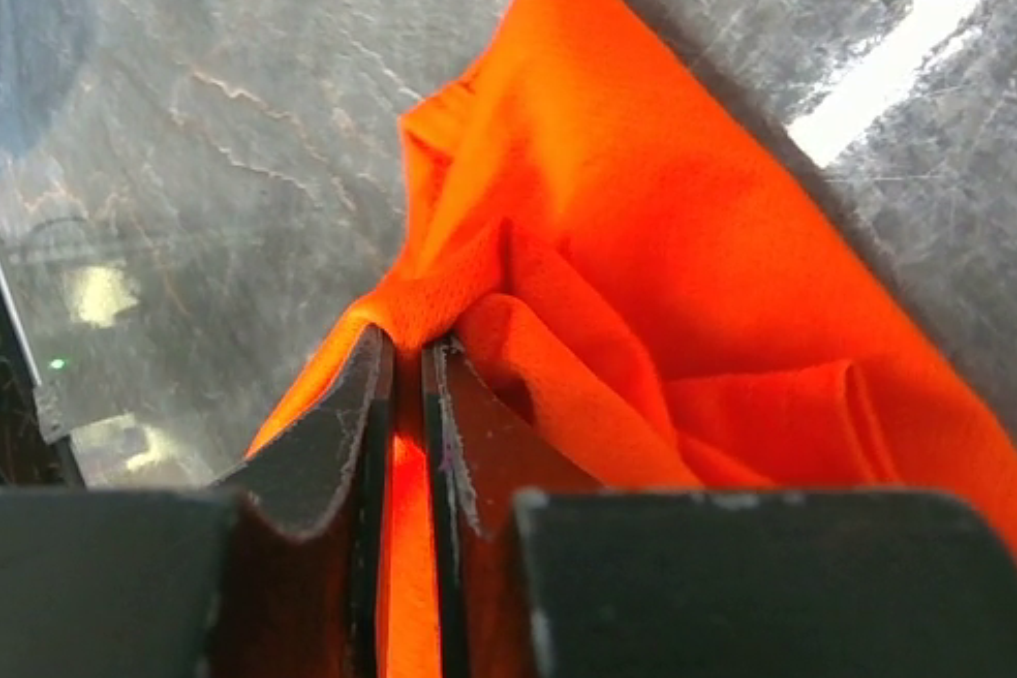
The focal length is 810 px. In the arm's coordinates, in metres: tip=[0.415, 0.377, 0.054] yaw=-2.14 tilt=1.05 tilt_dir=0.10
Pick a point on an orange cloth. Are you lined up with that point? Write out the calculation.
Orange cloth: at (625, 265)
Spot straight below the gripper: (546, 312)
Error right in the image ≈ 0.026 m
Error up in the image ≈ 0.014 m
Image right, in the arm's axes = (cos(yaw), sin(yaw)) = (cos(-2.14), sin(-2.14)) = (-0.539, -0.842)
Image up, in the arm's axes = (-sin(yaw), cos(yaw)) = (0.842, -0.539)
Move = error right × image right + error up × image up = 0.026 × (-0.539, -0.842) + 0.014 × (0.842, -0.539) = (-0.002, -0.029) m
New position = tip + move = (0.415, 0.377) + (-0.002, -0.029) = (0.413, 0.348) m
Distance to move = √((-0.002)² + (-0.029)²) = 0.029 m
Lined up (within 0.02 m)? 0.029 ≥ 0.02, so no
